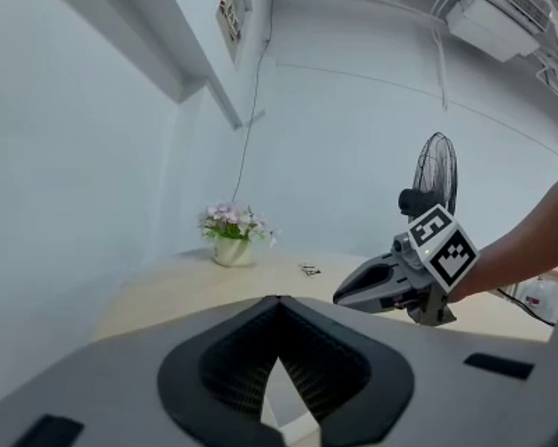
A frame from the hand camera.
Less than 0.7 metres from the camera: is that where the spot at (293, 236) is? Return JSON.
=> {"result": false}
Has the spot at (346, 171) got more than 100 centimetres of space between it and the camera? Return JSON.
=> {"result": true}
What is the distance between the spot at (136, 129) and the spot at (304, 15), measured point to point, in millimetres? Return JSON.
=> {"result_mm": 2013}
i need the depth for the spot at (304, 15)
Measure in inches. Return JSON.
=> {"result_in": 56.5}
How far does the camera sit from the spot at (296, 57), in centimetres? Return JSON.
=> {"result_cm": 150.9}
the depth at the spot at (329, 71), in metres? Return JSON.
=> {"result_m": 1.521}
